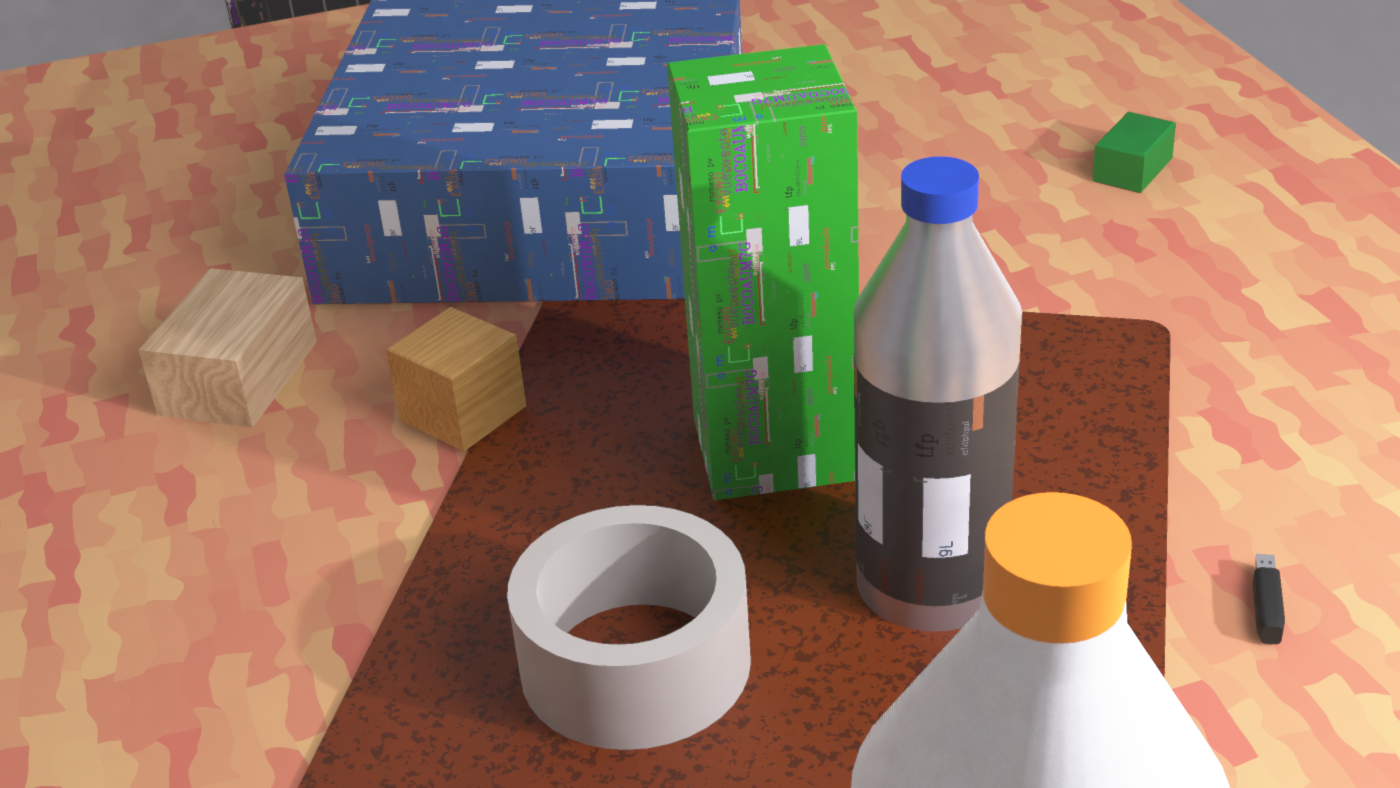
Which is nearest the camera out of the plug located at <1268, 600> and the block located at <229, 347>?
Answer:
the plug
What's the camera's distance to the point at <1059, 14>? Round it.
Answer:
131 cm
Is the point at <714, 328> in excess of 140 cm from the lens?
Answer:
no
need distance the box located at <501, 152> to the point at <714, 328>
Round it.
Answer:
23 cm
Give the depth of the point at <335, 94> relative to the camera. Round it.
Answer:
108 cm
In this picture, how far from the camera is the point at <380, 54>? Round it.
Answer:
112 cm
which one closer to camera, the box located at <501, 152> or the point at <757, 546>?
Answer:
the point at <757, 546>
